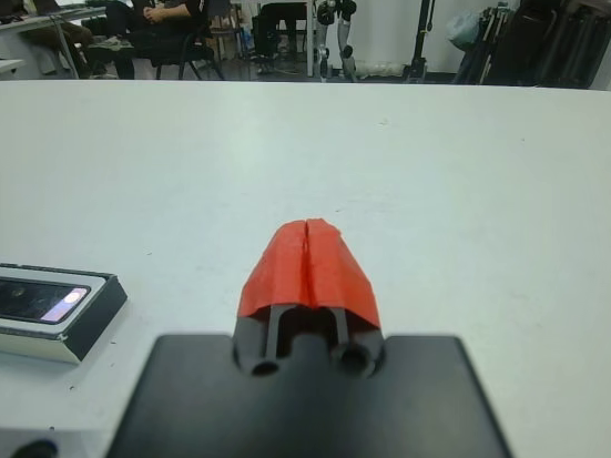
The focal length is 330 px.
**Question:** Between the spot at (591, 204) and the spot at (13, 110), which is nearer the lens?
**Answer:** The spot at (591, 204)

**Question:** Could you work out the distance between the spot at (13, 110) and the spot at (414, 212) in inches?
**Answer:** 25.5 inches

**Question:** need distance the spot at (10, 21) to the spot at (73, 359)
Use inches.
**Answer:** 110.3 inches

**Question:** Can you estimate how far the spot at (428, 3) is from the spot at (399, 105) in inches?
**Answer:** 101.1 inches

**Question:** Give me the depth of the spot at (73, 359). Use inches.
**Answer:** 6.5 inches

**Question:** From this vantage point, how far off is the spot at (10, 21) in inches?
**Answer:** 79.4 inches

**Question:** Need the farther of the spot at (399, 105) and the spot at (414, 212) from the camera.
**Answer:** The spot at (399, 105)

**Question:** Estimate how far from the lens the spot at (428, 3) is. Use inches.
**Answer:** 99.0 inches

